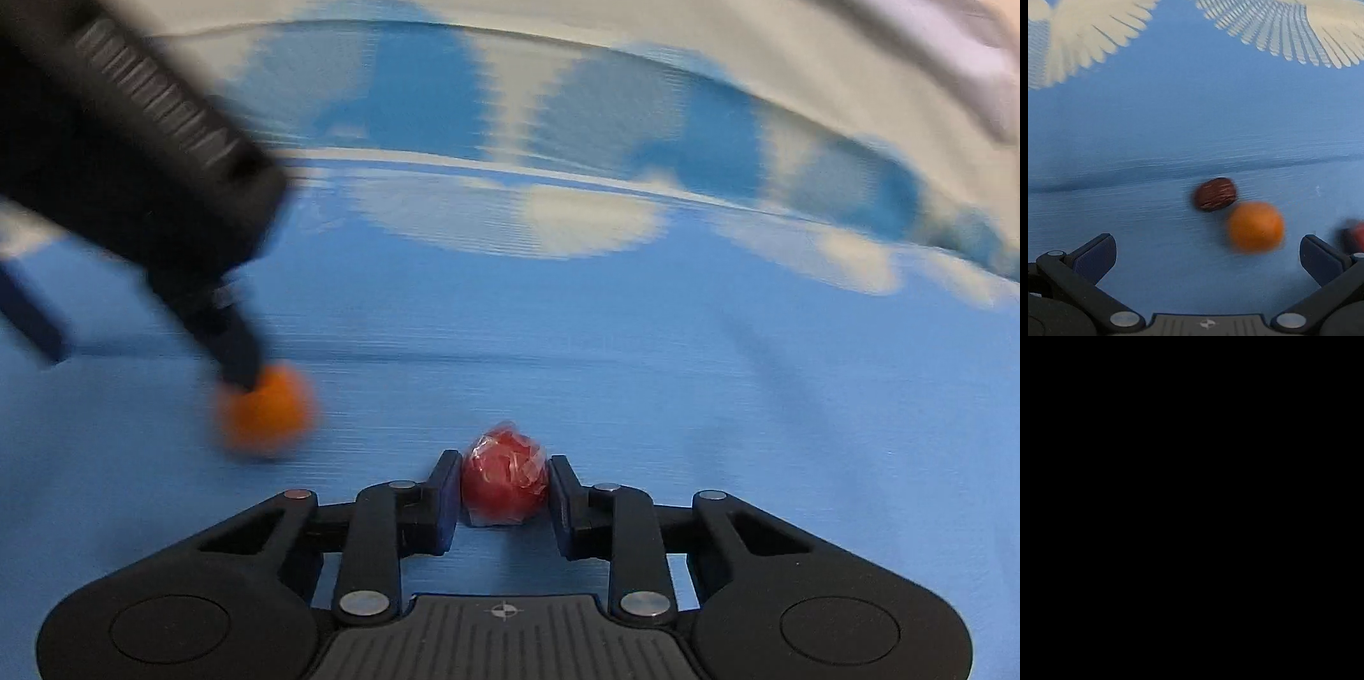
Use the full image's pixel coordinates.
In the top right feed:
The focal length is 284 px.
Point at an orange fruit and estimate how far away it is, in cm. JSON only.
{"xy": [1255, 227], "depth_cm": 17.7}
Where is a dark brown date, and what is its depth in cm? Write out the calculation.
Position in the image: (1215, 194)
Endpoints: (1192, 202), (1236, 187)
Size in the image = √((1236 − 1192)² + (202 − 187)²) = 46 px
Actual size ≈ 3.3 cm
Depth = focal length × actual size ÷ size in the image = 284 × 3.3 ÷ 46 = 20.4 cm
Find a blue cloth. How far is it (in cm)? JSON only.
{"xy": [1180, 127], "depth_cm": 22.8}
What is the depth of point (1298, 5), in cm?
30.1
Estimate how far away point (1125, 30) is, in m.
0.26
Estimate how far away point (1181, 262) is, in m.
0.19
